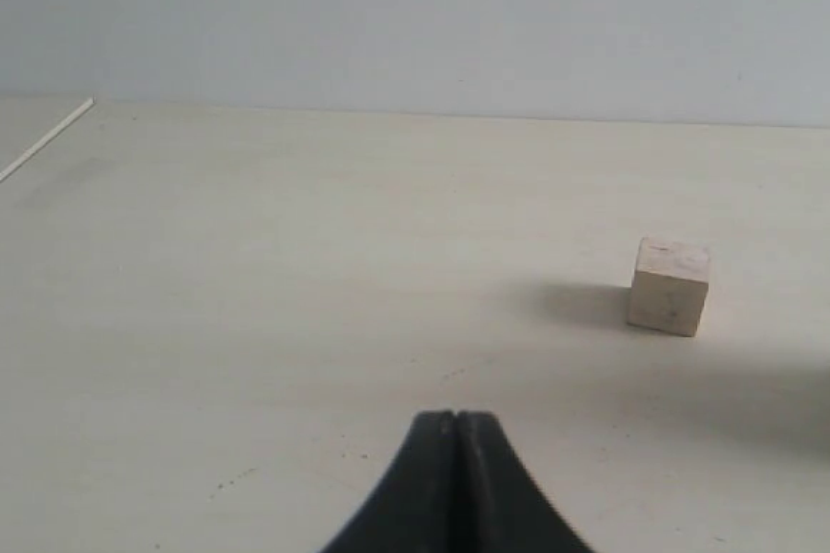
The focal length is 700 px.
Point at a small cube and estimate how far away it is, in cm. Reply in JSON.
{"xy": [667, 295], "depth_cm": 39.9}
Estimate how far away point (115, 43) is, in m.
0.654
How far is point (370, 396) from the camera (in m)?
0.367
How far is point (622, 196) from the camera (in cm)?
54.5
